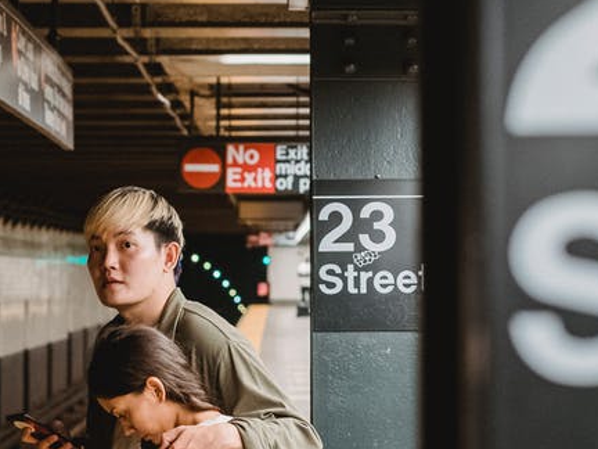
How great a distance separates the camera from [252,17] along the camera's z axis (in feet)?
27.7

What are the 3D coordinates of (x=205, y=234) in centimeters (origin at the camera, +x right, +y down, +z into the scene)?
(-338, 37, 4395)

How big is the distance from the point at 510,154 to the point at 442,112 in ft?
0.25

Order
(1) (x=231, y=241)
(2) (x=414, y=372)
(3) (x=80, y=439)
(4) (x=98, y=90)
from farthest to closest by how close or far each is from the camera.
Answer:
(1) (x=231, y=241), (4) (x=98, y=90), (2) (x=414, y=372), (3) (x=80, y=439)

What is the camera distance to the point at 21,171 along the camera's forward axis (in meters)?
18.2

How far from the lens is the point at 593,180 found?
1.09 m

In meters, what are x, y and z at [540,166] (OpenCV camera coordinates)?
(0.23, -0.05, 1.08)

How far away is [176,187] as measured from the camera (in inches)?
915

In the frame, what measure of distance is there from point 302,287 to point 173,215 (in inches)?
1319

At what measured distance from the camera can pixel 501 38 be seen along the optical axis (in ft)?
3.55

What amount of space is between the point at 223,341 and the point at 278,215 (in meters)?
13.7

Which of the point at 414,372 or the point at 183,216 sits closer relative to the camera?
the point at 414,372

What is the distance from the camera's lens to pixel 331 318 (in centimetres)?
574

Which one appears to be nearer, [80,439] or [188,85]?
[80,439]

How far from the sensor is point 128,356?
2761 mm

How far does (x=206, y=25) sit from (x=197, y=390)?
5918 mm

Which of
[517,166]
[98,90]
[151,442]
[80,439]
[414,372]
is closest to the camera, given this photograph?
[517,166]

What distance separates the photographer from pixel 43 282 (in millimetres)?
29367

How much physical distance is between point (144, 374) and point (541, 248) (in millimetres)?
1793

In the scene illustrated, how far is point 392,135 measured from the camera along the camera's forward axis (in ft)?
19.1

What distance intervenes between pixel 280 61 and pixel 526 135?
8.07 meters

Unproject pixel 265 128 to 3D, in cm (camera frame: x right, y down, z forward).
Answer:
(-42, -122, 1506)

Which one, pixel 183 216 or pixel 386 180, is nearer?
pixel 386 180
